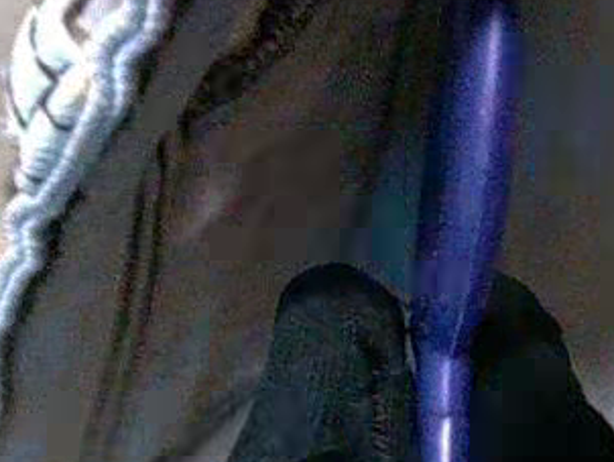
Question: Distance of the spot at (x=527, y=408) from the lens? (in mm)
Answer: 66 mm

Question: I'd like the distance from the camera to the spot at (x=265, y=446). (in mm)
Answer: 67 mm

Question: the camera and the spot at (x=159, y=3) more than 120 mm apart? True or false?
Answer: false

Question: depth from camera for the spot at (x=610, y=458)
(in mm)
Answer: 65 mm

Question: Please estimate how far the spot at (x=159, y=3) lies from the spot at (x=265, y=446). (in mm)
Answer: 36 mm

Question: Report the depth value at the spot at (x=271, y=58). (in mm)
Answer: 90 mm

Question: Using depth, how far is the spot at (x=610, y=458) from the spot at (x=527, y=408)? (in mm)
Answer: 8 mm

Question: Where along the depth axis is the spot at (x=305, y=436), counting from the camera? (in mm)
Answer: 66 mm

